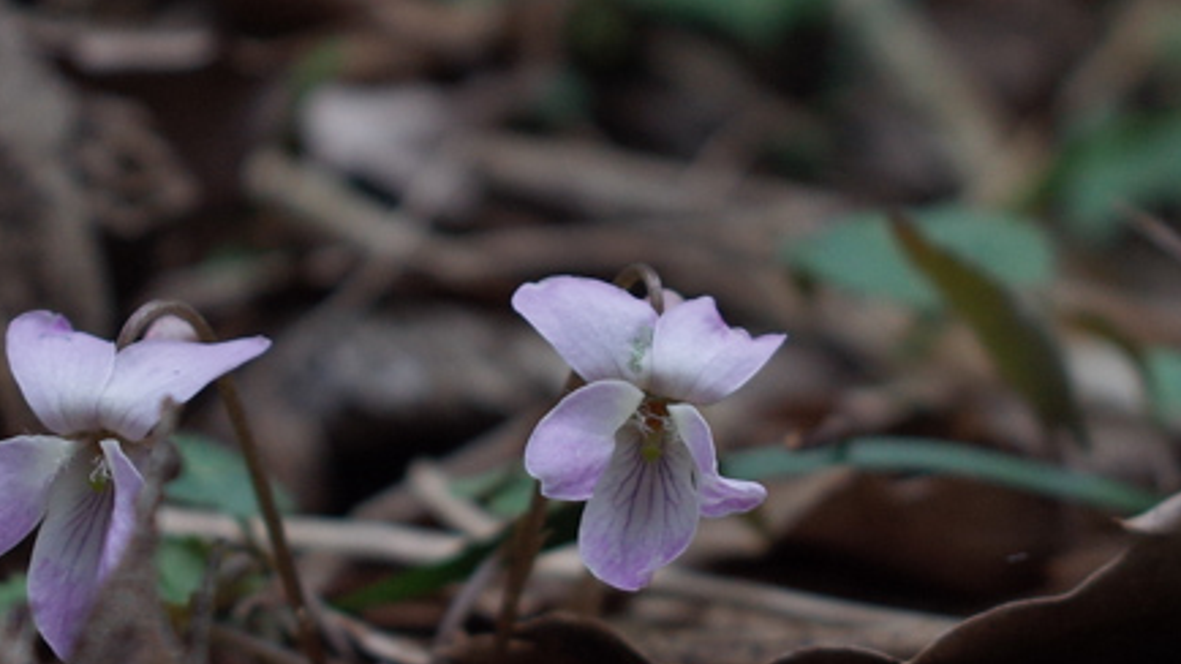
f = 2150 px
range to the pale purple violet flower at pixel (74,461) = 0.119 m.
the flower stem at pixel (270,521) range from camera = 0.127 m.
